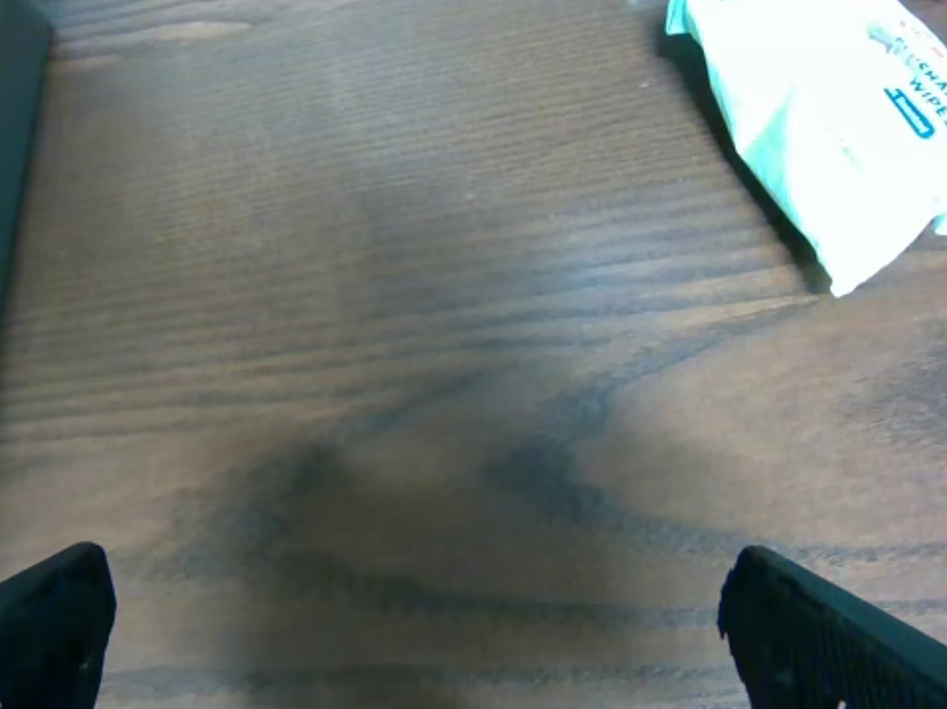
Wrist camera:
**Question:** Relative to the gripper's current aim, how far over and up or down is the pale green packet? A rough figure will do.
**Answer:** 135 millimetres to the right, 46 millimetres up

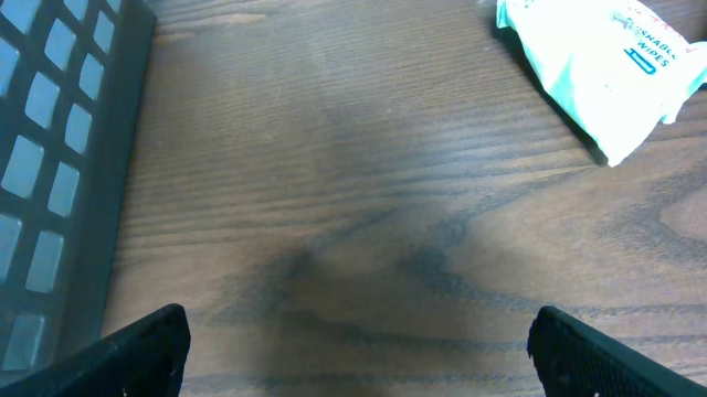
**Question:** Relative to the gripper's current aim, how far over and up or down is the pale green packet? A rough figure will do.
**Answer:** 137 millimetres to the right, 51 millimetres up

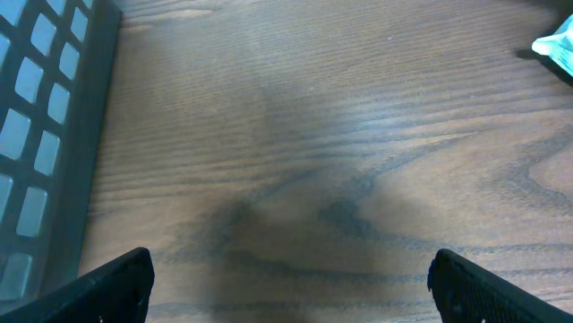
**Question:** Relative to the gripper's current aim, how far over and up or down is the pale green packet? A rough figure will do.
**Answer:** 192 millimetres to the right, 56 millimetres up

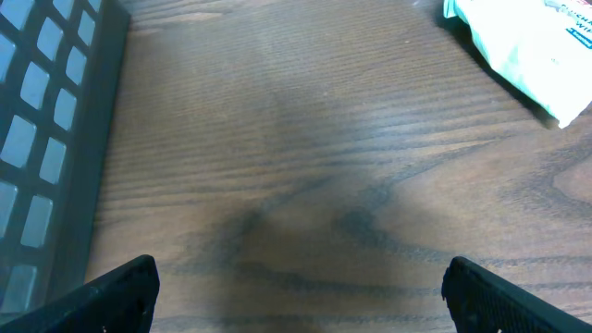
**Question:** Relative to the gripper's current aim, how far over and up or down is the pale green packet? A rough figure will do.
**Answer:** 142 millimetres to the right, 66 millimetres up

